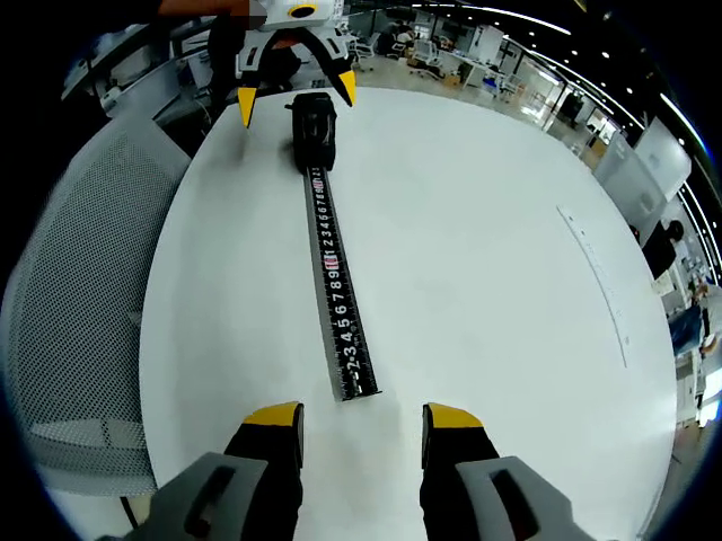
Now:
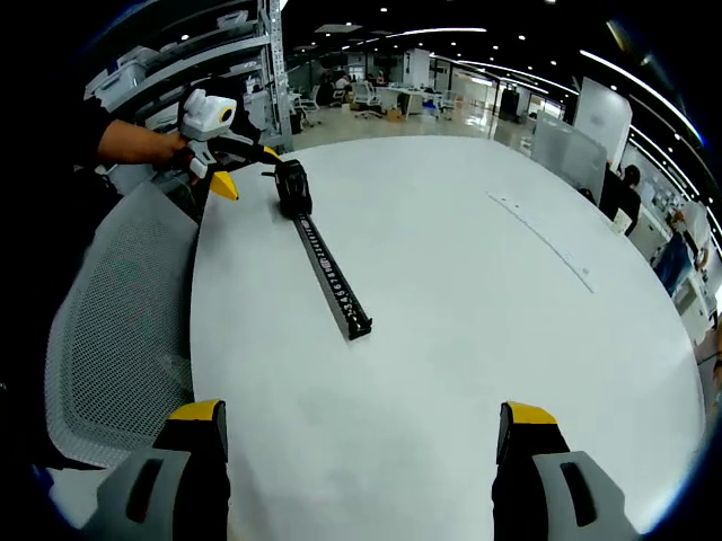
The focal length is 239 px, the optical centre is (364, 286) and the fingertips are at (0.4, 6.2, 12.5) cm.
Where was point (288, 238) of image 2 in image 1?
[290, 196]
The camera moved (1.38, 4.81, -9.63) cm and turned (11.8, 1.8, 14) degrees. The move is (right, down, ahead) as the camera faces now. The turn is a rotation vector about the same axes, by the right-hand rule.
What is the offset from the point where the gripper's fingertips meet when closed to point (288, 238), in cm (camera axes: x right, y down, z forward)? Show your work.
Match in image 1: (290, 196)
Lens distortion: small
Without the rotation = (290, 196) rotated by (-11.8, -1.8, -14) degrees = (272, 268)
Disparity in y = 268 - 238 = 30 px
Pixels from centre = 268 - 286 = -18 px
Depth = (focal length × move down - pixels from centre × move ahead) / disparity = (239 × 4.81 - (-18) × (-9.63)) / 30 = (1149.59 - 173.34) / 30 = 976.25 / 30 = 32.5 cm
Right of the camera ≈ -11.0 cm
Down from the camera ≈ -7.0 cm
Offset = (right, down, depth) - fingertips = (-11.0, -7.0, 32.5) - (0.4, 6.2, 12.5) = (-11.4, -13.2, 20.0) cm
Between the fingers? no
